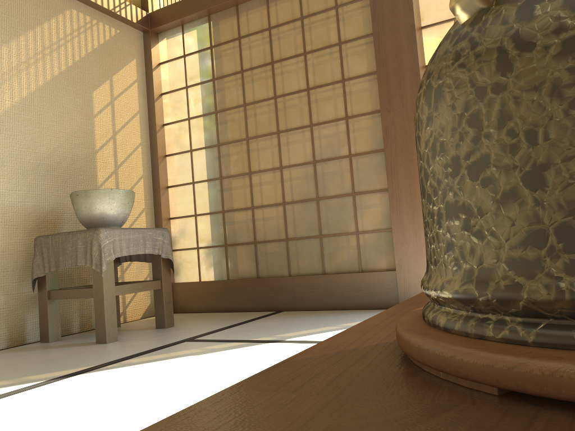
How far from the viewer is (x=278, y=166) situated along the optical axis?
3.46 m

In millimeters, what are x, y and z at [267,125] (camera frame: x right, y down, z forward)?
(-145, -637, 3518)

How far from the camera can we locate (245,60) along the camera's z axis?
142 inches

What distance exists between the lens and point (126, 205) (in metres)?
2.85

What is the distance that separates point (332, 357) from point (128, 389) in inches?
59.6

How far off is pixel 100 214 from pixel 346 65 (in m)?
1.79

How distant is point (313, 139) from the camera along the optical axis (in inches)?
132

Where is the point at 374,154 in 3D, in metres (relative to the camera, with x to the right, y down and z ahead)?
(0.55, -0.39, 3.15)

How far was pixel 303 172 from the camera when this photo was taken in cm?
338

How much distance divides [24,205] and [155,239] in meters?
0.80

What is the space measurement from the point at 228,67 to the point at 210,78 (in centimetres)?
18

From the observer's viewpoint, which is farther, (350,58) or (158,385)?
(350,58)

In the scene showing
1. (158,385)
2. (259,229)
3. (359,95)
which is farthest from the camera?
(259,229)

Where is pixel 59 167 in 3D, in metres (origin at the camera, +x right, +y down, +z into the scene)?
(-1.44, -0.30, 3.15)

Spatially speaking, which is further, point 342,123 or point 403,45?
point 342,123

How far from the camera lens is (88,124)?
133 inches

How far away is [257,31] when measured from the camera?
3576mm

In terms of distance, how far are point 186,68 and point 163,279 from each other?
1.78 m

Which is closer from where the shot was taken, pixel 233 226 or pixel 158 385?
pixel 158 385

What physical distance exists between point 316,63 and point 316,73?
73mm

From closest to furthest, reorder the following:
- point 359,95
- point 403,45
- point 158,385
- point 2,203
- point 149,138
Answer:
point 158,385 < point 2,203 < point 403,45 < point 359,95 < point 149,138

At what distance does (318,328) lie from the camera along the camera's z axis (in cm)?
245

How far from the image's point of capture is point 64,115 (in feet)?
10.6
